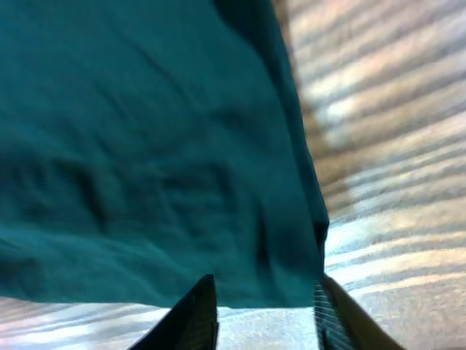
I need to move sideways to line up with the dark cloth at pixel (x=143, y=186), and the move is 2.0 in left.
In the gripper's forward direction, the gap from the tips to the dark cloth at pixel (x=143, y=186) measures 1.4 in.
Aligning the fingers with the dark cloth at pixel (x=143, y=186), as seen in the wrist camera, takes a vertical move of 0.6 in up.
